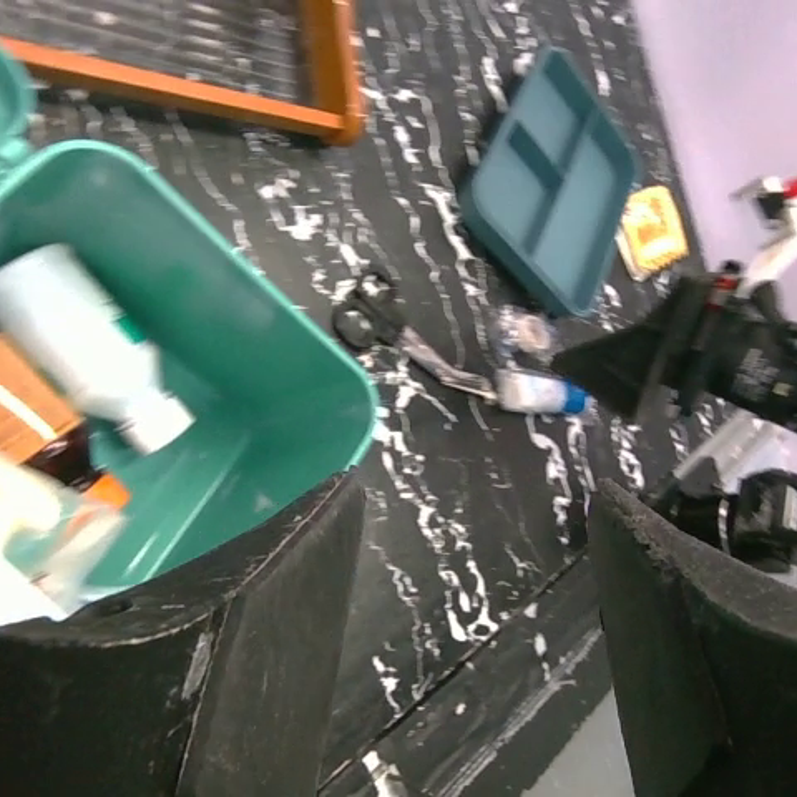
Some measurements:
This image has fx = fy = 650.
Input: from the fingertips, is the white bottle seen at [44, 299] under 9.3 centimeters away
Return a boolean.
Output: False
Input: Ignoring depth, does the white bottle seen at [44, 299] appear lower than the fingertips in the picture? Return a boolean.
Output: False.
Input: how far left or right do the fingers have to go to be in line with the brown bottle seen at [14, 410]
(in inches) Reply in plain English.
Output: In the left-right direction, the brown bottle seen at [14, 410] is displaced from the claw by 7.4 inches left.
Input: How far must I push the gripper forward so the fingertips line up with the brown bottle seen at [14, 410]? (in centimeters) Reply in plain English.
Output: Projected onto the approach axis, the distance from the fingertips to the brown bottle seen at [14, 410] comes to 8.2 centimeters.
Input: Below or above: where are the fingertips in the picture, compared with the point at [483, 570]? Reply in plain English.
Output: The fingertips appear above the point at [483, 570] in the picture.
